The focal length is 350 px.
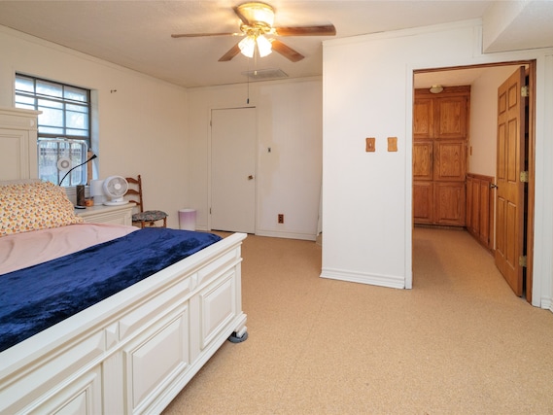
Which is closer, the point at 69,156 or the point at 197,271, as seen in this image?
the point at 197,271

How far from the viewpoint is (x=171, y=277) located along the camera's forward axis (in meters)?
1.53

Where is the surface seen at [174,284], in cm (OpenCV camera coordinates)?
(-46, 34, 158)

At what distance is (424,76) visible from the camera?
16.5 feet

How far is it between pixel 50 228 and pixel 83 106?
7.27 feet

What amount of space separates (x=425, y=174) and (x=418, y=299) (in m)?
3.52

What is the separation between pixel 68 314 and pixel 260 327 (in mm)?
1506

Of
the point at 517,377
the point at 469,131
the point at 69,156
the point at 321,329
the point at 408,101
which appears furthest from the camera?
the point at 469,131

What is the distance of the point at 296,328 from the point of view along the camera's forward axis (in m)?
2.44

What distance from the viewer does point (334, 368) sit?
1965 mm

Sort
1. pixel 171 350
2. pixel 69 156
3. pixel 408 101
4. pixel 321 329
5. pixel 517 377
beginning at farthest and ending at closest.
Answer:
pixel 69 156, pixel 408 101, pixel 321 329, pixel 517 377, pixel 171 350

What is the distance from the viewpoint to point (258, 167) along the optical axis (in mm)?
5402

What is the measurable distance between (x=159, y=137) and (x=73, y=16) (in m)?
2.24

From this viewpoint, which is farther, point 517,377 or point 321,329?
point 321,329

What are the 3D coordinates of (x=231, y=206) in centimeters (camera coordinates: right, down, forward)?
(-71, -2, 562)

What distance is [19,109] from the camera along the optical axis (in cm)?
301

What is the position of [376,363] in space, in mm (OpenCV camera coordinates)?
(577, 896, 2022)

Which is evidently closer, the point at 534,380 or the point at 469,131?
the point at 534,380

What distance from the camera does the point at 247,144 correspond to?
17.8 feet

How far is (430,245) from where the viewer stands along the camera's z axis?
15.7ft

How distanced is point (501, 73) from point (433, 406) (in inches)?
155

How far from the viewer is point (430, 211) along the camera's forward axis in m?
5.93

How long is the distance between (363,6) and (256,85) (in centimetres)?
277
